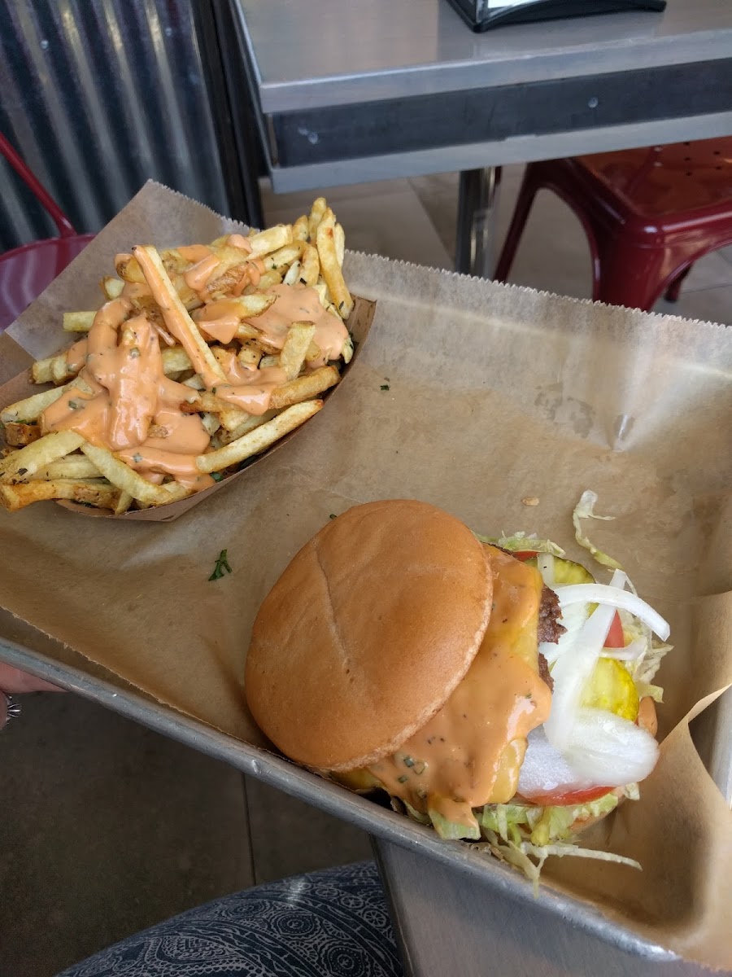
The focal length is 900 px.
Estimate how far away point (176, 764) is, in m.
0.55
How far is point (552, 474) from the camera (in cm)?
42.1
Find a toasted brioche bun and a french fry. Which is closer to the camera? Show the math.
Toasted brioche bun: pixel (368, 633), depth ≈ 30.3 cm
French fry: pixel (176, 312), depth ≈ 39.8 cm
Compare the depths: 30.3 < 39.8
Closer: toasted brioche bun
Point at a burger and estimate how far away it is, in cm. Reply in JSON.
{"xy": [459, 675], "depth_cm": 28.8}
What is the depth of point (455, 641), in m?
0.29
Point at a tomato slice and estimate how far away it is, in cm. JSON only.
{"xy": [569, 797], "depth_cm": 30.7}
